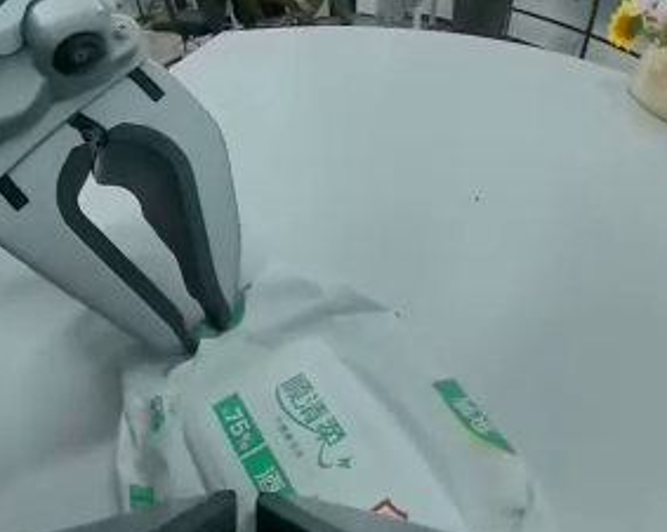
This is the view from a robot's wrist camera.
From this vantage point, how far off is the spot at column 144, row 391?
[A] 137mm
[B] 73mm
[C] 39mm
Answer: A
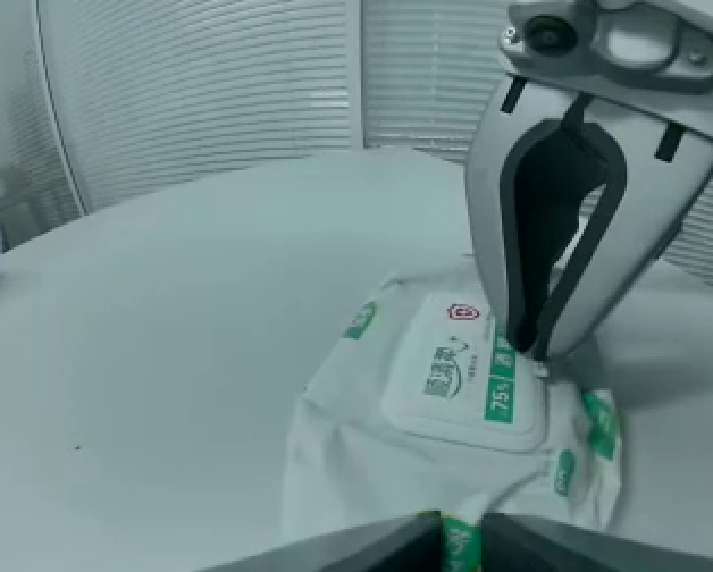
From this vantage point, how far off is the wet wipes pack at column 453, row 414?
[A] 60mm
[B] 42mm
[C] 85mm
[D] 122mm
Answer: D
